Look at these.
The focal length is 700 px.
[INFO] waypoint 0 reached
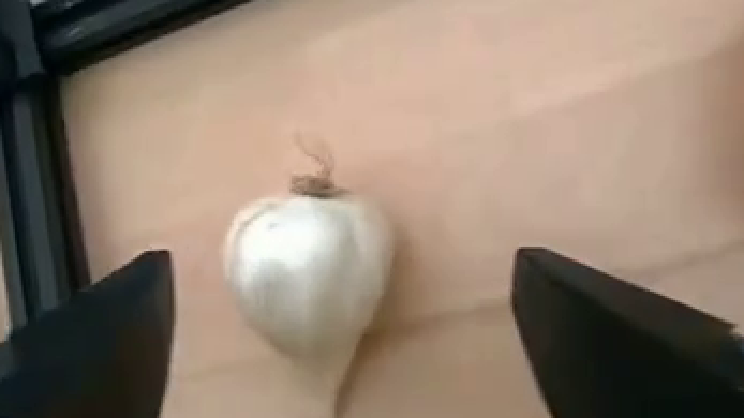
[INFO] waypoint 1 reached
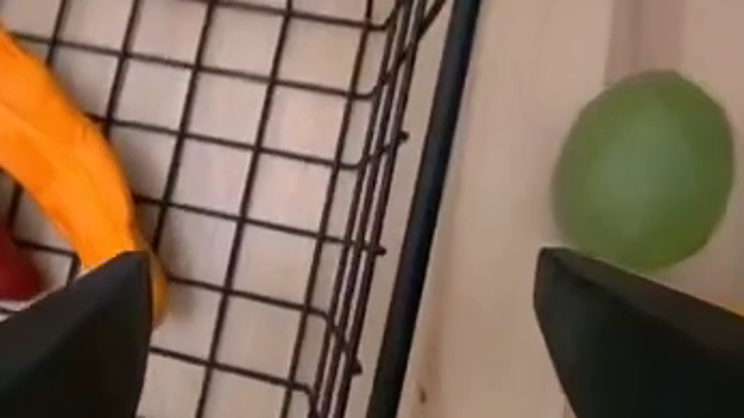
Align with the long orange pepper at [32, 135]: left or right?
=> left
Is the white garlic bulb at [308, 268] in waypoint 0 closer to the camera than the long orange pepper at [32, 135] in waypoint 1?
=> yes
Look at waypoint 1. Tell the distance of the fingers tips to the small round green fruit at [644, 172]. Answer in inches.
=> 5
